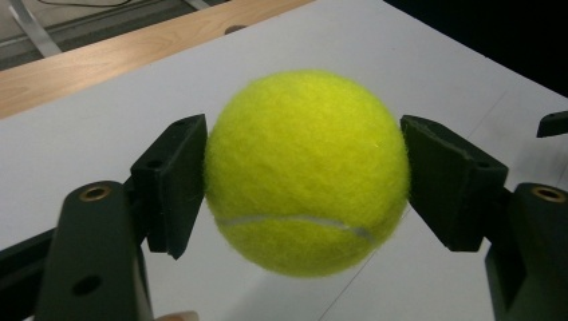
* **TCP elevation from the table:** 0.132 meters
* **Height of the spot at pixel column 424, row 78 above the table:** 0.000 meters
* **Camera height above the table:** 0.214 meters
